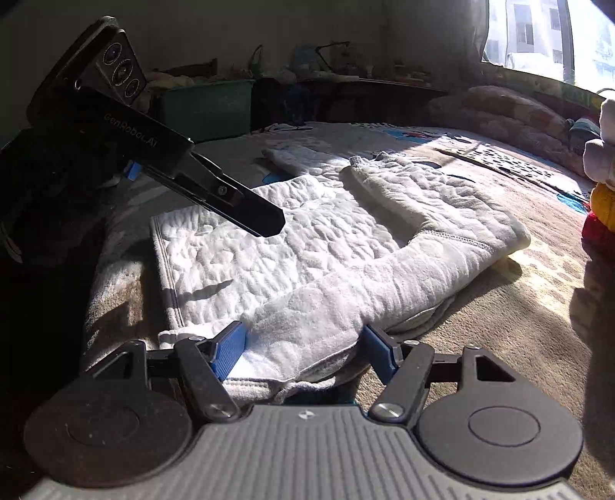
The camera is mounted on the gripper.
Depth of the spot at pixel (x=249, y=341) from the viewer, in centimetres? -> ~16 cm
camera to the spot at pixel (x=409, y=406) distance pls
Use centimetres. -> ~6 cm
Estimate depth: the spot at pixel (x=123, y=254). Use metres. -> ~0.28 m
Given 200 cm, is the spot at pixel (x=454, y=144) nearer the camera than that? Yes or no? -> yes
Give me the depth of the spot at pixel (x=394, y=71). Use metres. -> ~1.80 m
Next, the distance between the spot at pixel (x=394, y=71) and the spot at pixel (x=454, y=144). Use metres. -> ~1.48 m
